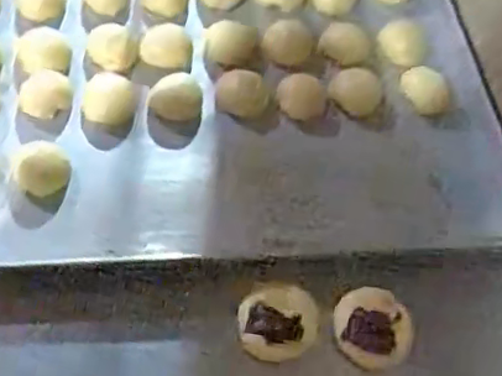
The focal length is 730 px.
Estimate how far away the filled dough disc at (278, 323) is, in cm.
63.9
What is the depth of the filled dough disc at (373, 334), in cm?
63.9
